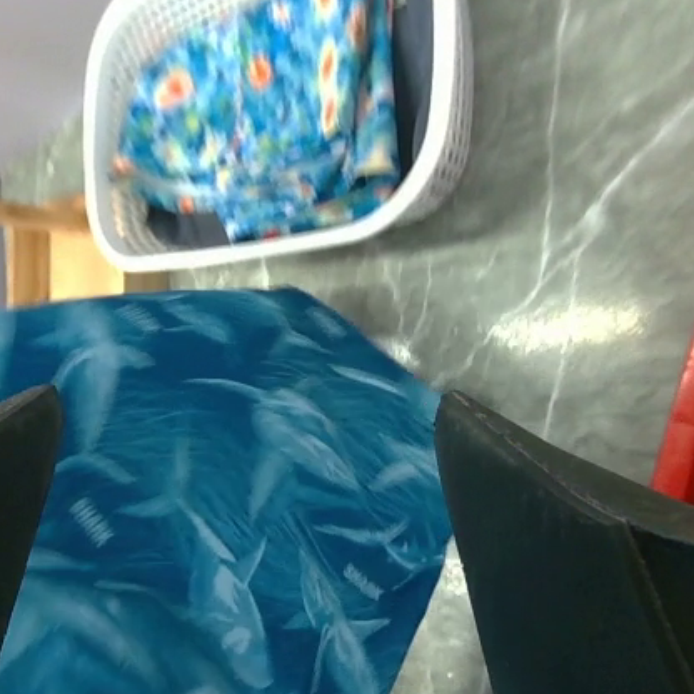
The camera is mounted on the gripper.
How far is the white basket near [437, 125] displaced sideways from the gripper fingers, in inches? Probably 3.8 in right.
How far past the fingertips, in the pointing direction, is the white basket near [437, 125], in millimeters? Roughly 231 mm.
